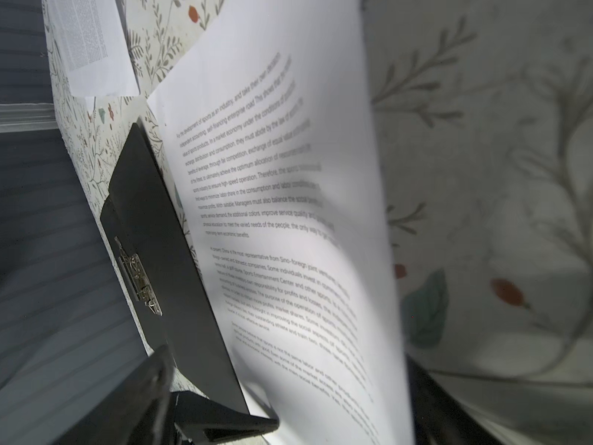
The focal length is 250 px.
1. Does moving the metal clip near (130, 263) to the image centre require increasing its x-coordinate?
yes
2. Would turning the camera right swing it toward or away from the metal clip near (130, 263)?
away from
